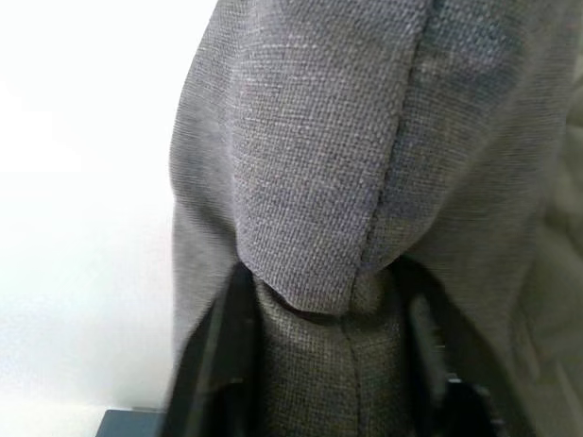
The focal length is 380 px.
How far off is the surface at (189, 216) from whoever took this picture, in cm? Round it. 13
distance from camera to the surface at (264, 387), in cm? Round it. 8
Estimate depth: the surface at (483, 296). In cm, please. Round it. 12
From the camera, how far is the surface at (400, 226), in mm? 69
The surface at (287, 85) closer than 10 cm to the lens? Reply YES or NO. YES.
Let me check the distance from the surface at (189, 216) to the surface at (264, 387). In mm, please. 67
